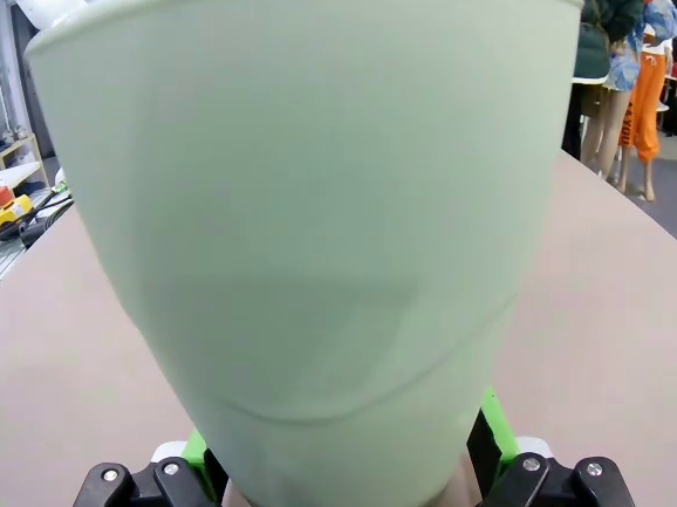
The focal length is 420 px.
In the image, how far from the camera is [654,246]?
27.4 centimetres

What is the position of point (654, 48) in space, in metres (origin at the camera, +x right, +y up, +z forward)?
(1.672, 1.116, 1.623)

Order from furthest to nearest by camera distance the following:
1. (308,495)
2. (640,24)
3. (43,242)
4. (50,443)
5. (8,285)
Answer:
(640,24) → (43,242) → (8,285) → (50,443) → (308,495)

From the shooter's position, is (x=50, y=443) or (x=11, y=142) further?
(x=11, y=142)

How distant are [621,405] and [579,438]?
0.033m

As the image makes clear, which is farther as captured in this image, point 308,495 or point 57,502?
point 57,502

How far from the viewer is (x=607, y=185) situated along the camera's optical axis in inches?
14.80

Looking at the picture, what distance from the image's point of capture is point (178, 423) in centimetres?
17.8

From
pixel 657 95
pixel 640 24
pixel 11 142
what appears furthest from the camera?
pixel 11 142

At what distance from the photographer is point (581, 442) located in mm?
151

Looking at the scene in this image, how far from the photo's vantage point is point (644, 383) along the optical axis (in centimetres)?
17.0

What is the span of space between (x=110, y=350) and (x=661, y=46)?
2609mm

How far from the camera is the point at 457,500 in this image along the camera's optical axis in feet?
0.453

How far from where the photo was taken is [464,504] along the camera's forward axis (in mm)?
136

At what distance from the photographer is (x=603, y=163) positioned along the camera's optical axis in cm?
187.3

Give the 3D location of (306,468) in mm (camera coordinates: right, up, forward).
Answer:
(-7, -44, 79)

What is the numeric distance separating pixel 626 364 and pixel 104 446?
10.43 inches

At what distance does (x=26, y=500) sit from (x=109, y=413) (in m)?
0.066

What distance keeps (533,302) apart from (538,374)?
5.8cm

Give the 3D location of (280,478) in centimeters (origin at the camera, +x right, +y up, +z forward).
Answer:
(-1.3, -4.9, 8.4)

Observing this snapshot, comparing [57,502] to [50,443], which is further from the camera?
[50,443]

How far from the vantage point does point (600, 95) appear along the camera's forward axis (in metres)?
1.690

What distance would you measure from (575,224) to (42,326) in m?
0.413
